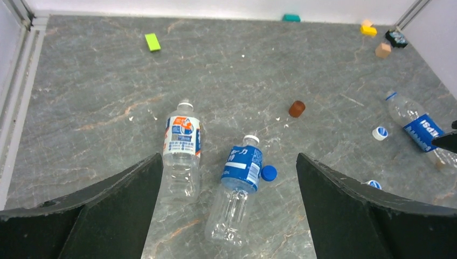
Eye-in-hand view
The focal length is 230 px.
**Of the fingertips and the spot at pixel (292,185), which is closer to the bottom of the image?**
The spot at pixel (292,185) is closer to the bottom edge than the fingertips.

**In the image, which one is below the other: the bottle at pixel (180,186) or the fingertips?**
In the image, the bottle at pixel (180,186) is below the fingertips.

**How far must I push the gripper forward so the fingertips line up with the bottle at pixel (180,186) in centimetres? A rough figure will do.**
Depth-wise, along the approach, the bottle at pixel (180,186) lies in front of the fingers by 8 centimeters.

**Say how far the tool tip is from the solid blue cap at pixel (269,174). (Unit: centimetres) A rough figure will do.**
Right now, the solid blue cap at pixel (269,174) is 32 centimeters from the gripper tips.

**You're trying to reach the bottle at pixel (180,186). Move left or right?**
With respect to the fingers, the bottle at pixel (180,186) is located on the left.

